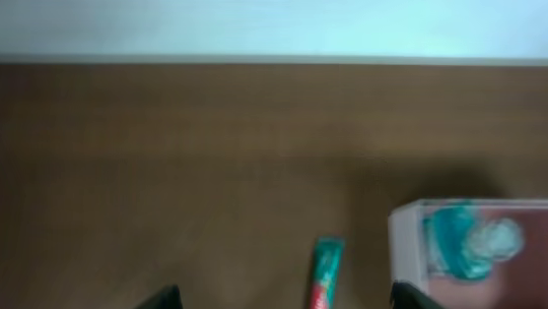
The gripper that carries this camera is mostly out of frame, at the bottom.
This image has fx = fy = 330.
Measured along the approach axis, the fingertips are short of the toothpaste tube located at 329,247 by 27.8cm.
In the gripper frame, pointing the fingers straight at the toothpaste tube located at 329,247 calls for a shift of 5.0cm to the right and 19.1cm down.
